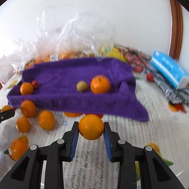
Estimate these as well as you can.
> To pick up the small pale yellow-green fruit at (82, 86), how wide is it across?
0.026 m
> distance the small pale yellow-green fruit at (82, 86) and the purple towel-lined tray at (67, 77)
0.095 m
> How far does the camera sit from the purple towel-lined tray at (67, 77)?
0.274 m
